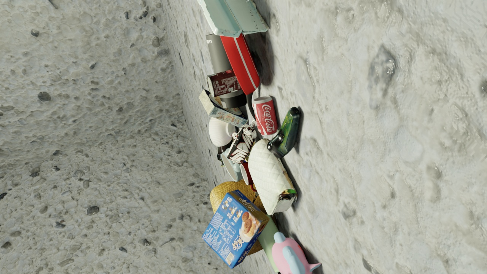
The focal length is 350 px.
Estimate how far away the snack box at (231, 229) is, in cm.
116.1
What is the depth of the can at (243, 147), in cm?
124.8
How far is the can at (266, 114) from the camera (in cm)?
92.0
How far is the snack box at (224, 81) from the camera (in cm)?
105.8
